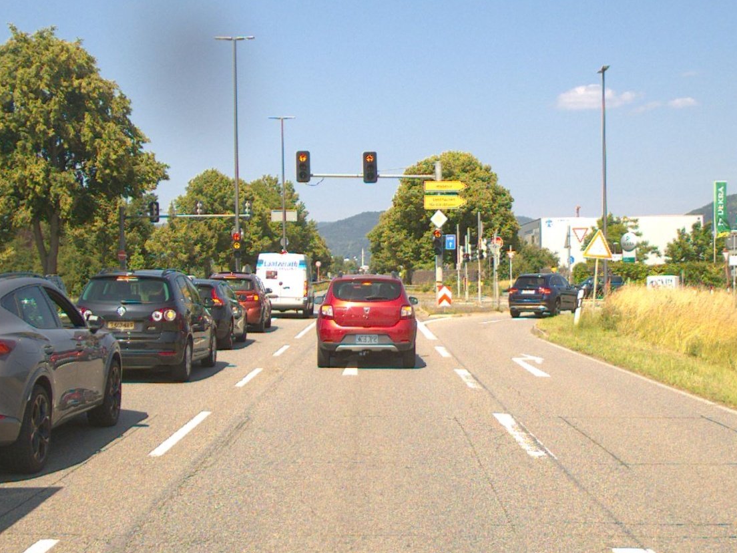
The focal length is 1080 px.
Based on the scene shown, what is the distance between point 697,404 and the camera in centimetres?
1314

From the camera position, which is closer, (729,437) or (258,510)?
(258,510)

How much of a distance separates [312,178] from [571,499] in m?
44.1

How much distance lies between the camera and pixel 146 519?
22.9 feet

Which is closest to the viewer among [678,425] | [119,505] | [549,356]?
[119,505]

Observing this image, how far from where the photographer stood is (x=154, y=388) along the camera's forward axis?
14.8 m

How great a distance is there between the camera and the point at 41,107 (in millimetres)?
65709

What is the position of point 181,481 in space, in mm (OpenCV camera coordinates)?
(-1418, 1481, 8180)

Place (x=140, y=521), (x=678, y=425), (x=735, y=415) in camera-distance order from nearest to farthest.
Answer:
(x=140, y=521)
(x=678, y=425)
(x=735, y=415)

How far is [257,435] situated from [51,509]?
141 inches

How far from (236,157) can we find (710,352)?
33.1 metres

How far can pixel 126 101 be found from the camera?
7113cm

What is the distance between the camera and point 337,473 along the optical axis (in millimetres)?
8459

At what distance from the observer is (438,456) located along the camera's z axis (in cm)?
931

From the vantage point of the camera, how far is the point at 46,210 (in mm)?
70669

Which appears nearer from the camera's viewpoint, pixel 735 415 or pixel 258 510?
pixel 258 510

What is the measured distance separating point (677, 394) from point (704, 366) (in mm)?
4772

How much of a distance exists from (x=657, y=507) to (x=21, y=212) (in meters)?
57.9

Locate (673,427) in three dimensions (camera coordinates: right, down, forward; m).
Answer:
(3.18, 1.50, 11.17)

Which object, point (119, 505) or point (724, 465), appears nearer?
point (119, 505)

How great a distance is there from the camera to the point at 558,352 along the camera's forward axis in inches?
866

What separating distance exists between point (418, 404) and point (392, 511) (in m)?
6.05

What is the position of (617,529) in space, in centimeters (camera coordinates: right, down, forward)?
(154, 150, 664)
